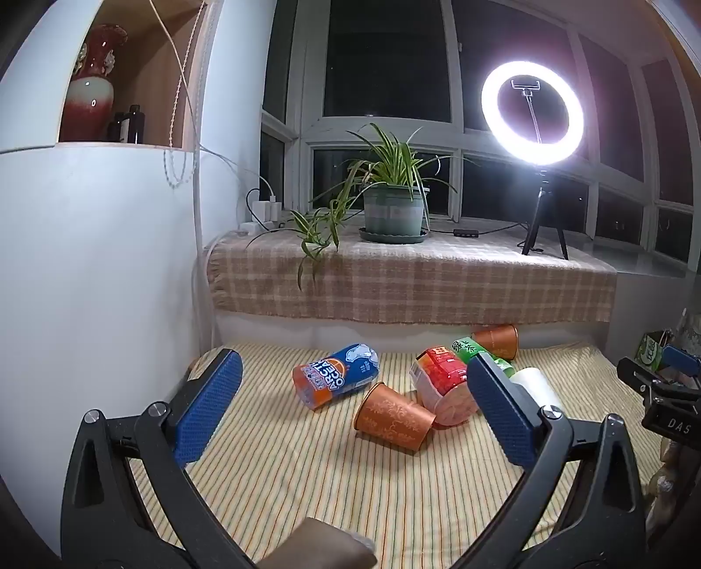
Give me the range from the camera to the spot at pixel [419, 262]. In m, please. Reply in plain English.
Approximately 0.455 meters.

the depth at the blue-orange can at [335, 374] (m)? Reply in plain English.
About 0.359 meters.

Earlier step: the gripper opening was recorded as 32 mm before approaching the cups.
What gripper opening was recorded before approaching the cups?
32 mm

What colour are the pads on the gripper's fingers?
The pads are blue.

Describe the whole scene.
A gripper with blue pads reaches over a striped cloth where several cups and colourful containers lie on their sides. Behind it, a ledge with a checked cloth holds a potted plant and a lit ring light on a tripod. The windows behind are dark, and a vase sits in a recess on the left.

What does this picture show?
It shows a gripper in front of cups and containers lying on a striped surface, with a plant and a glowing ring light by the windows behind.

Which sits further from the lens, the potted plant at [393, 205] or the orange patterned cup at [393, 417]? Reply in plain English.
My answer is the potted plant.

